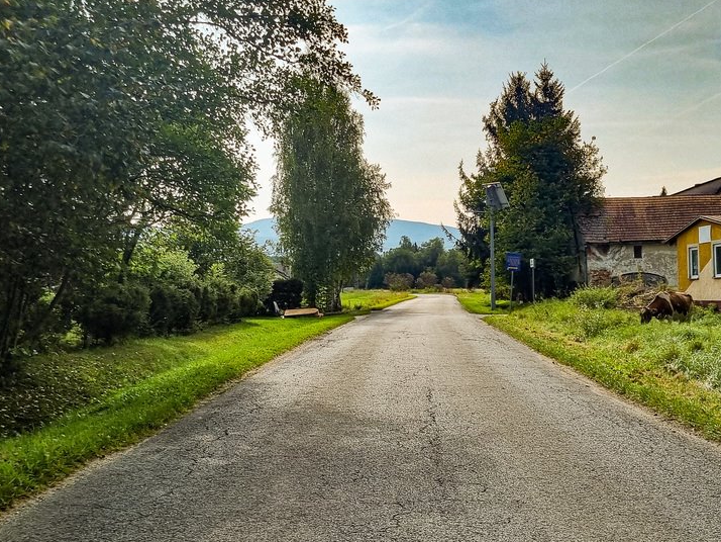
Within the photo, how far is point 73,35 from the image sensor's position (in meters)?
7.42

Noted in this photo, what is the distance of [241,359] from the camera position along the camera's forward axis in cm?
1462

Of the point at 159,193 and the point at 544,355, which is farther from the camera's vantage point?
the point at 544,355

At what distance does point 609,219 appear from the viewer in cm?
4026

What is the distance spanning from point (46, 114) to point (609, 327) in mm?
16729

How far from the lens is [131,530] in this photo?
462cm

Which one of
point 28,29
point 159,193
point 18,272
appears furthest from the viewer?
point 159,193

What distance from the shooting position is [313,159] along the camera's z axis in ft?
124

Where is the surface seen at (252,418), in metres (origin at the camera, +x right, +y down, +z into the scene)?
(-1.29, 1.78, 8.48)

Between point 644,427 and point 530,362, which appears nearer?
point 644,427

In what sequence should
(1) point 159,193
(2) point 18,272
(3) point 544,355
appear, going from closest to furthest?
(2) point 18,272 → (1) point 159,193 → (3) point 544,355

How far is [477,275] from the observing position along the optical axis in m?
61.4

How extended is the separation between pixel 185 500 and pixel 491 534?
2309mm

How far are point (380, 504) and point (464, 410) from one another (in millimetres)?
3810

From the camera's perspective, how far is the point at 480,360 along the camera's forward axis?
554 inches

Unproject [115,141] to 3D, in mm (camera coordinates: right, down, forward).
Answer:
(-2746, -1471, 7797)

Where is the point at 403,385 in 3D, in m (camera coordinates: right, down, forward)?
(0.69, 1.79, 10.72)

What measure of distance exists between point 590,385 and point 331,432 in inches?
197

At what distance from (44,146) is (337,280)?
3216 cm

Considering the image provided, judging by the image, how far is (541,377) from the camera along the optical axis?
11477mm

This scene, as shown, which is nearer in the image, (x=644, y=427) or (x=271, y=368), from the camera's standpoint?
(x=644, y=427)

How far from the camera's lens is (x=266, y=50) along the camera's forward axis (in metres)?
12.7

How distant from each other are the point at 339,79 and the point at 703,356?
871cm
